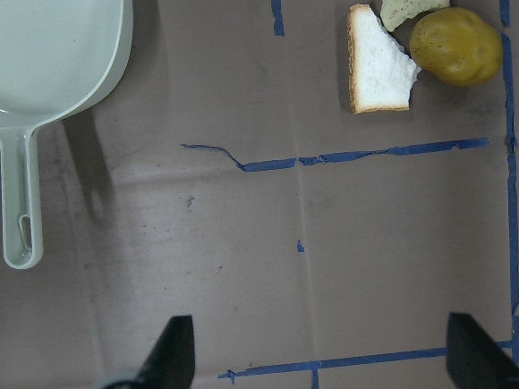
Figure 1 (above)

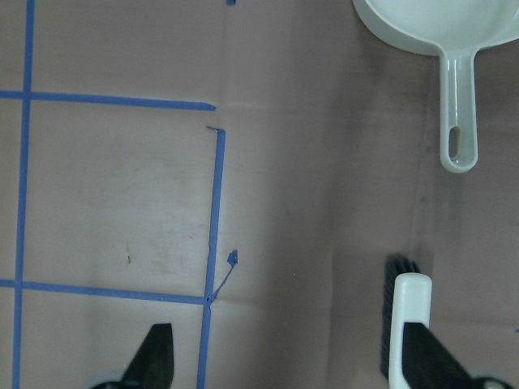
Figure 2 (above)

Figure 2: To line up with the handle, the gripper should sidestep right.
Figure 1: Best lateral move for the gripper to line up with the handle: left.
